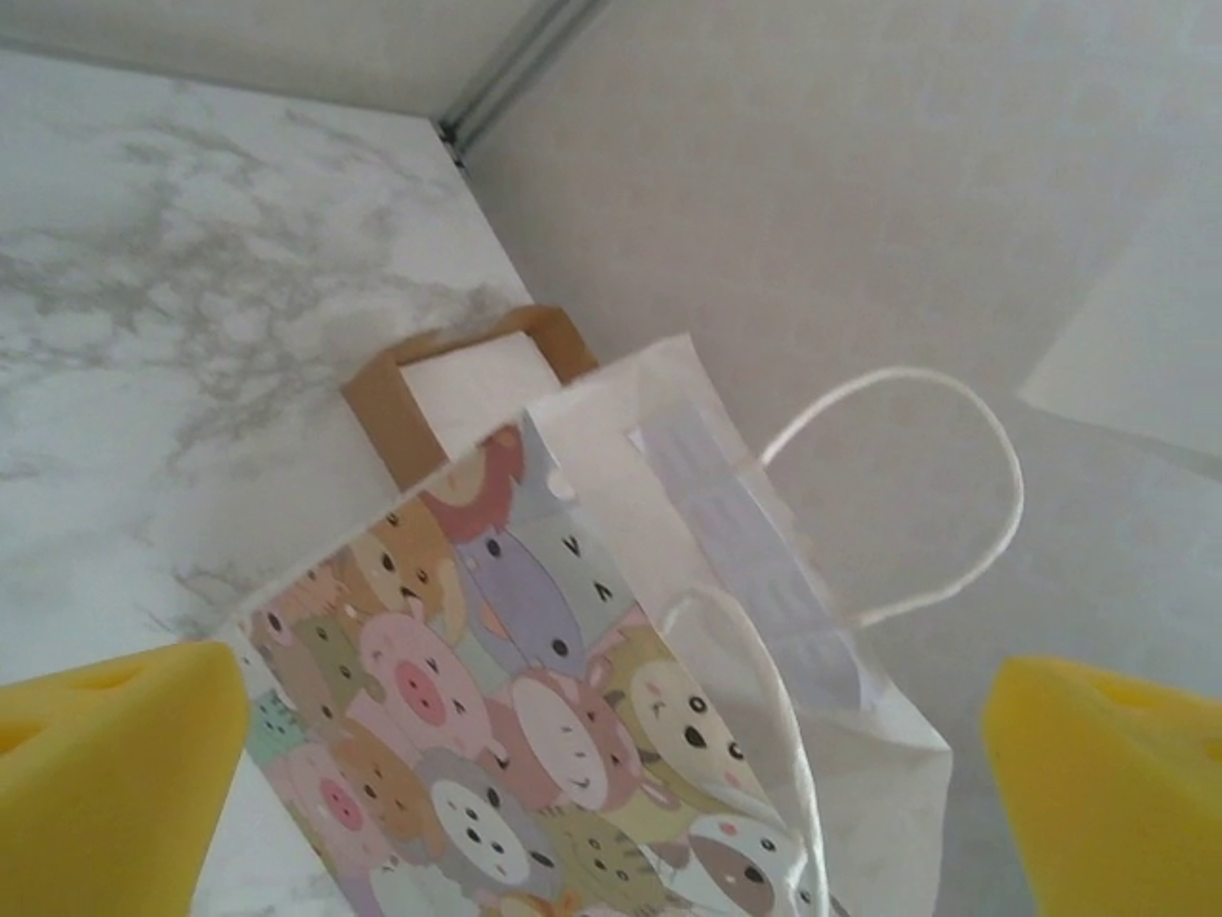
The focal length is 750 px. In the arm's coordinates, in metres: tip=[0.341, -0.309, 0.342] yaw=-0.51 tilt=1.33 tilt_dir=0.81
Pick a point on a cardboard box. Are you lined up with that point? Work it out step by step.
Cardboard box: pixel (379, 400)
Where the gripper would land if lowered vertically: below the image
Gap right in the image ≈ 0.064 m
Gap up in the image ≈ 0.303 m
Image right, in the arm's axes = (cos(yaw), sin(yaw)) = (cos(-0.51), sin(-0.51)) = (0.873, -0.488)
Image up, in the arm's axes = (-sin(yaw), cos(yaw)) = (0.488, 0.873)
Move = gap right · image right + gap up · image up = 0.064 · (0.873, -0.488) + 0.303 · (0.488, 0.873) = (0.204, 0.233) m
Goal = tip + move = (0.341, -0.309) + (0.204, 0.233) = (0.545, -0.076) m
Length of the move = √(0.204² + 0.233²) = 0.310 m
Lined up (within 0.02 m)? 0.310 ≥ 0.02, so no
